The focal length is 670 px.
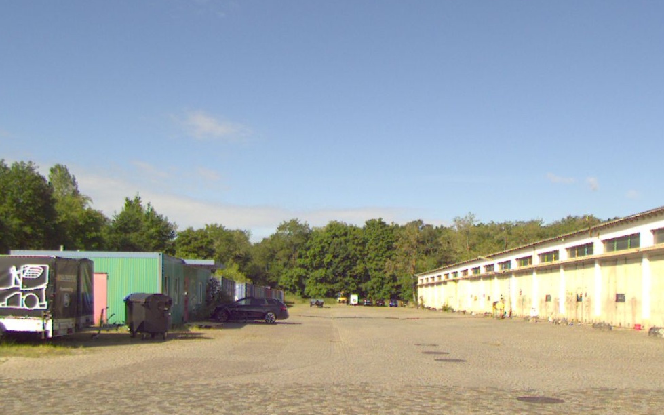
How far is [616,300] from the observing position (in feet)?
121

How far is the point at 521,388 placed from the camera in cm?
1046

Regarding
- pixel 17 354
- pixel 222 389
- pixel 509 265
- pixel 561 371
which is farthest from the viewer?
pixel 509 265

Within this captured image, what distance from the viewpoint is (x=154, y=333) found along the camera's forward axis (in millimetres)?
19704

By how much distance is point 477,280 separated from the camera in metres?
70.2

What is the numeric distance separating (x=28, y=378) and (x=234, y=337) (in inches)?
368

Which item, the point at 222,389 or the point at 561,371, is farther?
the point at 561,371

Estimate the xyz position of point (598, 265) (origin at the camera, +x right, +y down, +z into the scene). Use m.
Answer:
(15.57, 3.35, 39.61)

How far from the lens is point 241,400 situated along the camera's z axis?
842cm

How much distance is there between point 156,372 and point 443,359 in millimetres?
6524

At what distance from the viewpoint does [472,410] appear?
8.30 meters

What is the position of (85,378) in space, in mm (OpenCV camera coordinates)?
(-3968, 2643, 10385)

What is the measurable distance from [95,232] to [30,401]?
74333mm

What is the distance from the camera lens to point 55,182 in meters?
75.9

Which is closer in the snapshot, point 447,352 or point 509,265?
point 447,352

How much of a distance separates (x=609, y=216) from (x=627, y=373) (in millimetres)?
26641

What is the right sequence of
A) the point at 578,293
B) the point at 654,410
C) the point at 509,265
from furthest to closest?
the point at 509,265
the point at 578,293
the point at 654,410

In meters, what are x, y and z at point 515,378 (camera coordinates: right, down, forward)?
(3.22, 2.89, 11.60)

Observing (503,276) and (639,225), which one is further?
(503,276)

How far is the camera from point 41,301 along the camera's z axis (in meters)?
16.9

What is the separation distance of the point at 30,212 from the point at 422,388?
6072 cm

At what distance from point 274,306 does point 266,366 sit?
24765 millimetres

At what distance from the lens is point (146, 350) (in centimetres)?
1506
